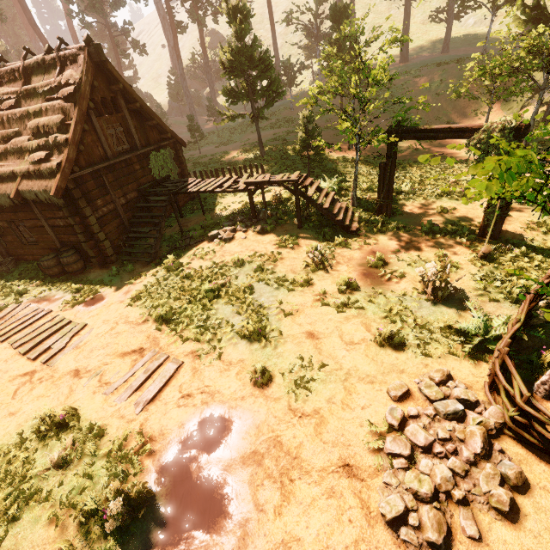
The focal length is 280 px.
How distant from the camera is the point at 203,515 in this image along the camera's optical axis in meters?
4.31

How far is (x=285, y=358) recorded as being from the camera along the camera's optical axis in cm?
649

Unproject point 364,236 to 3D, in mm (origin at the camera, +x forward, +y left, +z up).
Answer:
(10773, -3518, 1498)

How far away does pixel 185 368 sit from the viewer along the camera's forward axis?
6660 millimetres

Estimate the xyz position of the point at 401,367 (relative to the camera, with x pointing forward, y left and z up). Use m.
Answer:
(5.90, -2.72, -1.98)

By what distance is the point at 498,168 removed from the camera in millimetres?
2723

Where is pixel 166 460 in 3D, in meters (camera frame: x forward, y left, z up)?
(5.02, 1.99, -3.38)

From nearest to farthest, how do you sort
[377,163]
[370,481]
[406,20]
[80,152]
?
[370,481] → [80,152] → [377,163] → [406,20]

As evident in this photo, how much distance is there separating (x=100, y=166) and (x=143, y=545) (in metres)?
12.6

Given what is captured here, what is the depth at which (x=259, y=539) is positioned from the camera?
3.99 m

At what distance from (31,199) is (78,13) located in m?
33.7

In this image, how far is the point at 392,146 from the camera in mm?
9938

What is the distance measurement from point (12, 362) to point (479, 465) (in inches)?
443

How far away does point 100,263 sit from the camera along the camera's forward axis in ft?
39.1

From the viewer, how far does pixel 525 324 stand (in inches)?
237

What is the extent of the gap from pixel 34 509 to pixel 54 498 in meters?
0.33

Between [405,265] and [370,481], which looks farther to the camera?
[405,265]

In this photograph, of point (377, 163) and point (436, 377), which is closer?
point (436, 377)

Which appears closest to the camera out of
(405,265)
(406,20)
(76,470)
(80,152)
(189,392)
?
(76,470)

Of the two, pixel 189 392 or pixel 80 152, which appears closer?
pixel 189 392

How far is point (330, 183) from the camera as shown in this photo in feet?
45.4

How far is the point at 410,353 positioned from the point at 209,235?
858cm

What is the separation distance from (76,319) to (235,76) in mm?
17327
